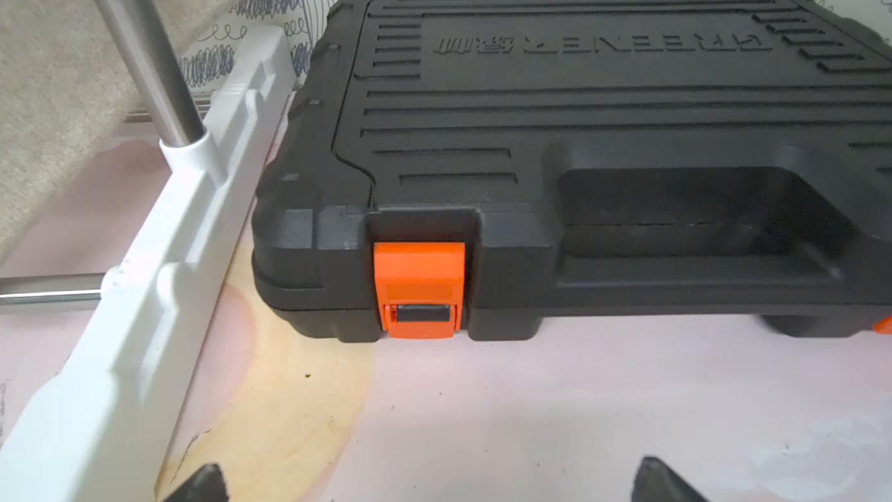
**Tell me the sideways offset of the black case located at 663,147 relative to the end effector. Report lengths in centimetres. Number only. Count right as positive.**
10.7

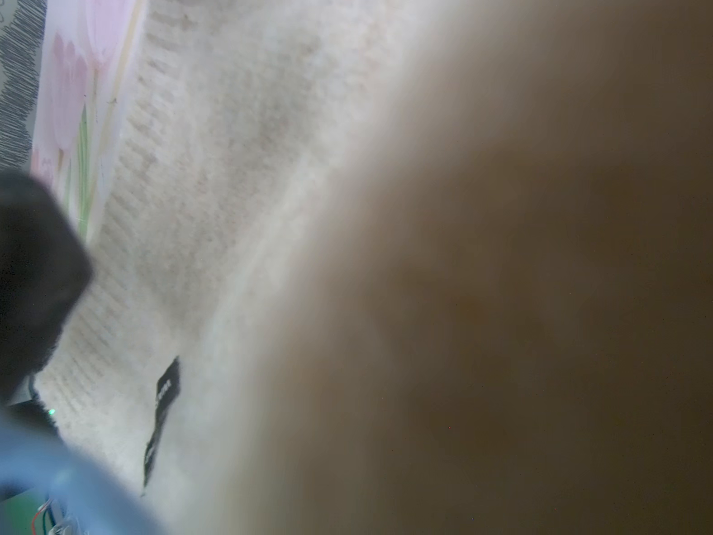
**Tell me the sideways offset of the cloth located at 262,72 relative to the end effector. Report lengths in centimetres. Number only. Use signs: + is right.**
-4.0

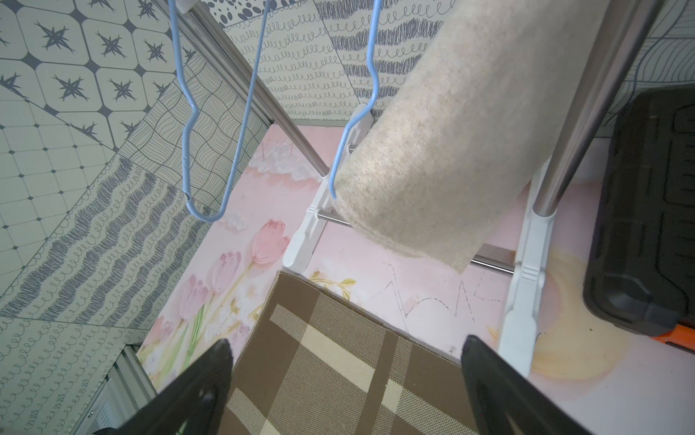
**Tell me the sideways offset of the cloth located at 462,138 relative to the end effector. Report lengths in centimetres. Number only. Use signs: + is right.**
8.1

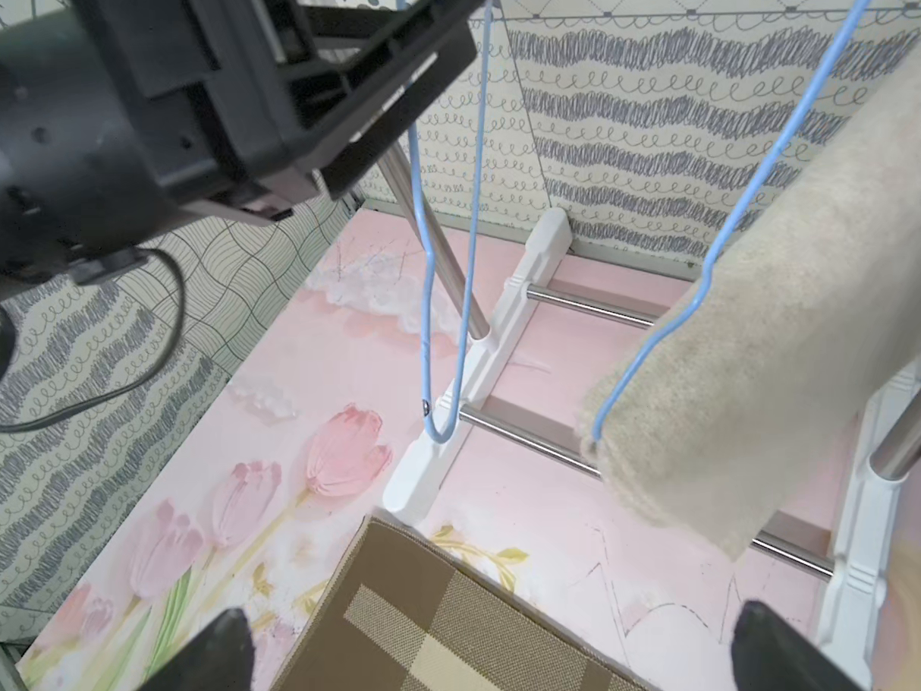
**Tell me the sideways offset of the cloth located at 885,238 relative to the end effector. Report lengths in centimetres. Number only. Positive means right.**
17.0

